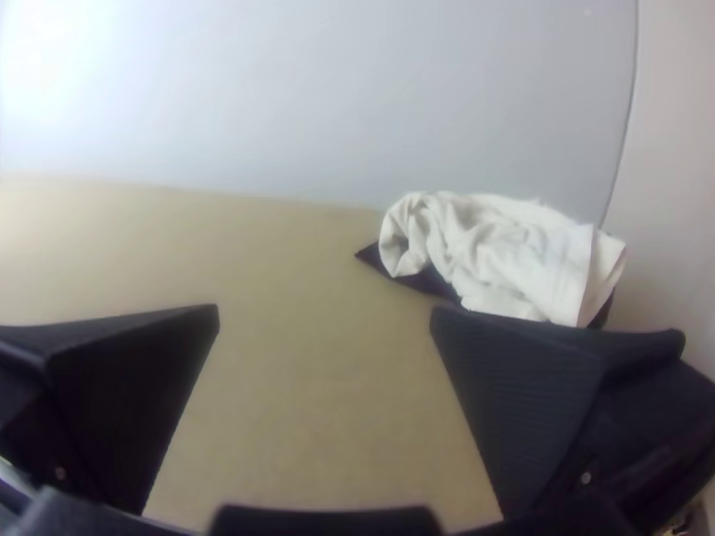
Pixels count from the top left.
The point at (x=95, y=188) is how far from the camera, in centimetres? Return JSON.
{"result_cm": 50.0}
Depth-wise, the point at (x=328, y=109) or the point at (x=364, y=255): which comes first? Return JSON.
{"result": "point at (x=364, y=255)"}
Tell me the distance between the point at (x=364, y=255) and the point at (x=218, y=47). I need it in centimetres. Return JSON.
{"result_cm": 48.6}
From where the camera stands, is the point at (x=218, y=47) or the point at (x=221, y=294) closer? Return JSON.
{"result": "point at (x=221, y=294)"}
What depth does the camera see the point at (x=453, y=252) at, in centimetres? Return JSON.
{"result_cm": 33.4}
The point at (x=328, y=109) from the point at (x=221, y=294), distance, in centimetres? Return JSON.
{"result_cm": 40.7}
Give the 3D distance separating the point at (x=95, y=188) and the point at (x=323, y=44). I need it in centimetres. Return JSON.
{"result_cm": 51.2}
